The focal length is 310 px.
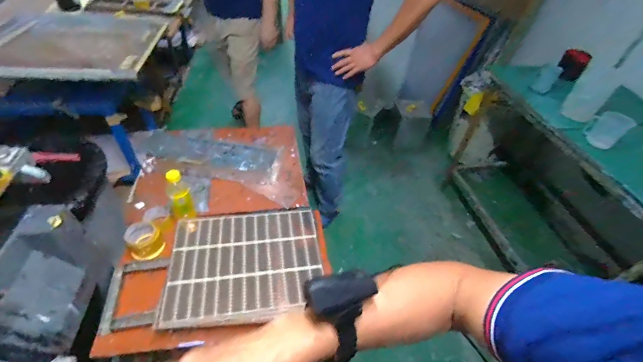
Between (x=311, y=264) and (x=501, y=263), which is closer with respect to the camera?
(x=311, y=264)

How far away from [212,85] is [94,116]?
93.4 centimetres

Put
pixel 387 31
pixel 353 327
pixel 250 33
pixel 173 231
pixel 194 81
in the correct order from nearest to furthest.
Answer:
pixel 353 327 < pixel 173 231 < pixel 387 31 < pixel 250 33 < pixel 194 81

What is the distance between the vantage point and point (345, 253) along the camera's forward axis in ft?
6.76

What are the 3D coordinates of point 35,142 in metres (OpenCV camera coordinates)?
(-1.558, -0.209, 1.674)

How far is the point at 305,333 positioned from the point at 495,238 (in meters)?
1.86

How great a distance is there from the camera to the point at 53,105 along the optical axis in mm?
1659

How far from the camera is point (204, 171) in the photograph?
1.29 metres

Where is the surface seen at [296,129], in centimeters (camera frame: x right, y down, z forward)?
(-15.9, -32.8, 197.3)

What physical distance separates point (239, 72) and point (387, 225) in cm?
141.6

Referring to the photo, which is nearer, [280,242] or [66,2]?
[280,242]

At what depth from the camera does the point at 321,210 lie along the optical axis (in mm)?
1909

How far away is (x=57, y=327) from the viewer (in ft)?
2.37

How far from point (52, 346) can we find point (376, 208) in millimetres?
1665

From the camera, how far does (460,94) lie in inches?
85.63

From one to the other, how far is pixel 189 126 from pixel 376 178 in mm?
1603

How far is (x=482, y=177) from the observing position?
2.05m

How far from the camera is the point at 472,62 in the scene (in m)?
2.20

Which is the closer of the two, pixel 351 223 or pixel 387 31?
pixel 387 31

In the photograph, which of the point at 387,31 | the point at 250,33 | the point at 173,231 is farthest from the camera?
the point at 250,33

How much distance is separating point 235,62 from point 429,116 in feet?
4.47

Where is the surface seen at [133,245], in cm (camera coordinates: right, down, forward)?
(-57.4, 19.6, 93.8)

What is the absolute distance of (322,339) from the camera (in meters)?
0.29
